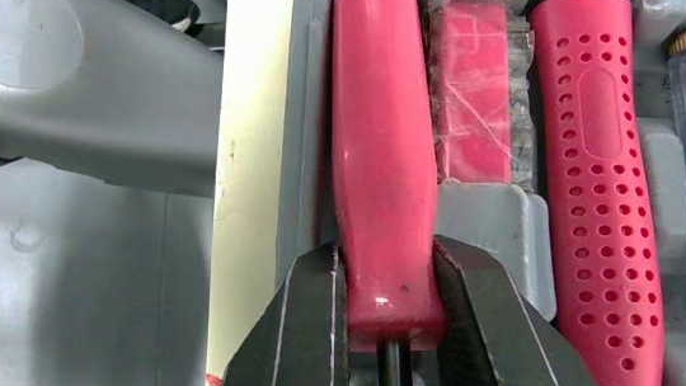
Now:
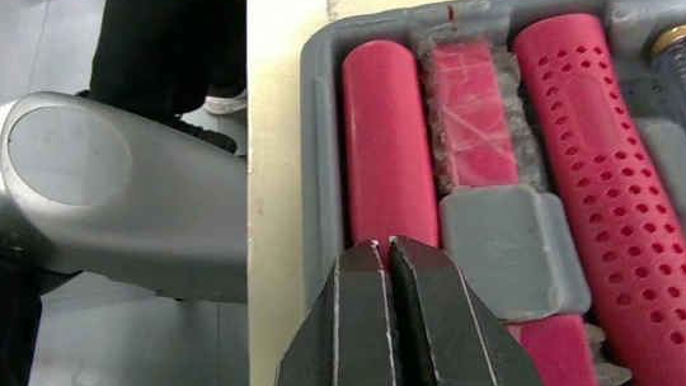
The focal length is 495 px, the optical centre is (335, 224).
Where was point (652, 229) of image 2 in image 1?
[631, 253]
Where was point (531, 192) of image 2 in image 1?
[522, 195]
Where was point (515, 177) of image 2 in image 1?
[507, 174]
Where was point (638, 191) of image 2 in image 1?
[627, 211]
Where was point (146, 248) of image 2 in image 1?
[97, 141]
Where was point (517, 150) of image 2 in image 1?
[515, 143]
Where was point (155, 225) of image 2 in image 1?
[108, 117]
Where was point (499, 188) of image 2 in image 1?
[490, 186]
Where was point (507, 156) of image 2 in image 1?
[503, 150]
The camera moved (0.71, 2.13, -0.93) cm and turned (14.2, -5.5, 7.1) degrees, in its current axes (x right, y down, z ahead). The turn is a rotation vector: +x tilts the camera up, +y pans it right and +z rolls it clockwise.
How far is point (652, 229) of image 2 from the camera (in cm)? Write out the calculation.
Same point in image 1: (631, 253)
Lens distortion: small
Without the rotation = (631, 253) rotated by (-14.2, 5.5, -7.1) degrees = (723, 342)
Shift in y = 342 - 229 = 113 px
Pixels from centre = 342 - 224 = 118 px
Depth = (focal length · move down - pixels from centre · move ahead) / shift = (495 · 2.13 - 118 · (-0.93)) / 113 = (1054.35 - (-109.74)) / 113 = 1164.09 / 113 = 10.3 cm
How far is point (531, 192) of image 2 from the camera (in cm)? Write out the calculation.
Same point in image 1: (522, 195)
Lens distortion: small
Without the rotation = (522, 195) rotated by (-14.2, 5.5, -7.1) degrees = (583, 293)
Shift in y = 293 - 192 = 101 px
Pixels from centre = 293 - 224 = 69 px
Depth = (focal length · move down - pixels from centre · move ahead) / shift = (495 · 2.13 - 69 · (-0.93)) / 101 = (1054.35 - (-64.17)) / 101 = 1118.52 / 101 = 11.1 cm
